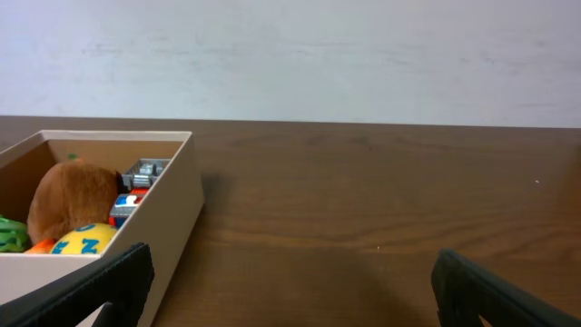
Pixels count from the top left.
Question: How much further along its pointing direction must the tool tip go to reach the level of the brown plush at (x=75, y=195) in cm? Just the number.
Answer: 16

Question: Where does the brown plush at (x=75, y=195) sit laterally compared with the fingertips in cm? Just the number. Count left as positive.
Answer: 20

Question: How far is the green toy at (x=13, y=228) beyond where the jaws currently end, along the gripper axis in cm? Just the number.
Answer: 14

